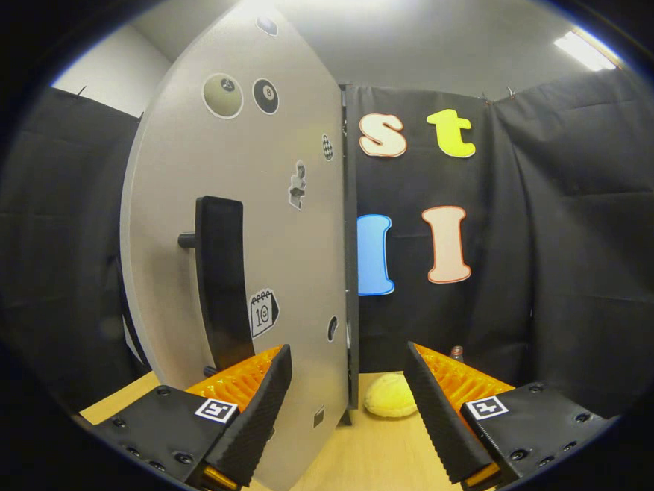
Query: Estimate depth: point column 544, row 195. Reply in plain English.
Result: Approximately 63.5 cm.
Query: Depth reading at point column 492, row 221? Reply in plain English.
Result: Estimated at 78.4 cm.
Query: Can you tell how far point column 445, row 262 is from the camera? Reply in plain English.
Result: That's 80.9 cm.
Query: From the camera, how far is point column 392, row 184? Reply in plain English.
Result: Maybe 86.2 cm.
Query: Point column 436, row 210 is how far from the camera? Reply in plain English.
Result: Point column 436, row 210 sits about 83.2 cm away.
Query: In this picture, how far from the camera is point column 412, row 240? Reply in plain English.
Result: Maybe 83.3 cm.
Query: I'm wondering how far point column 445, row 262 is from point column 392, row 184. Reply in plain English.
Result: About 38.3 cm apart.
